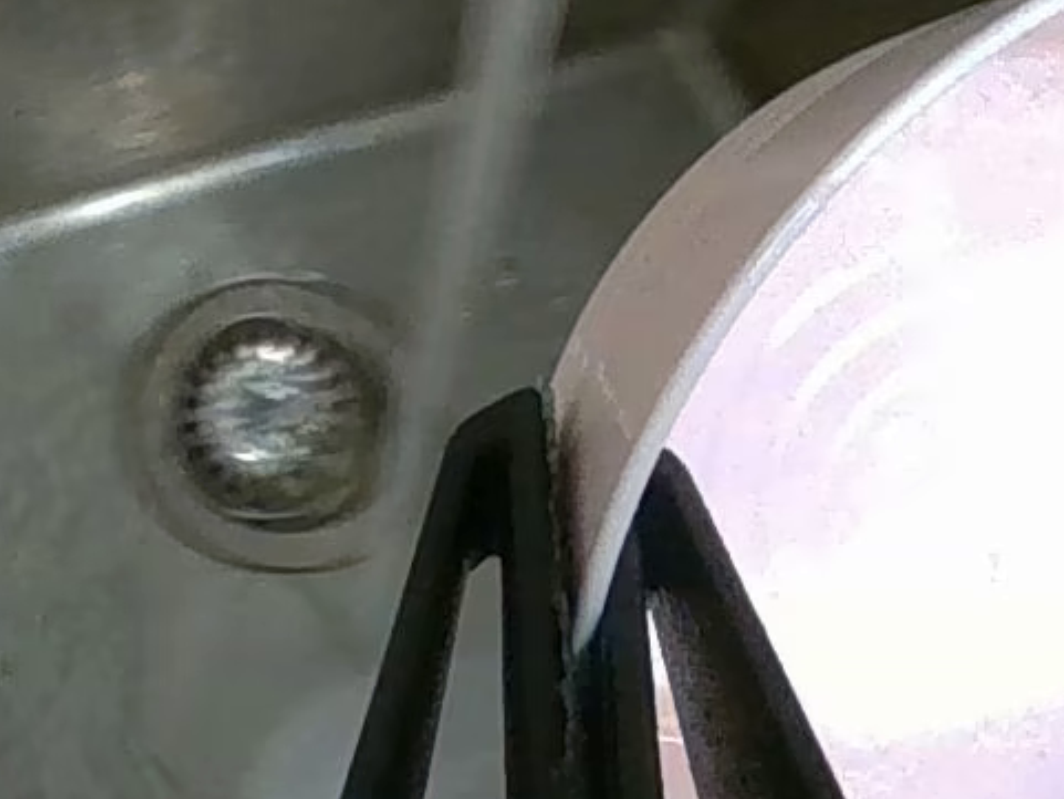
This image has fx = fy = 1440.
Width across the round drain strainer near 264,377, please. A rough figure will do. 9 cm
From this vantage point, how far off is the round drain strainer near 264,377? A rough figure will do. 54 cm
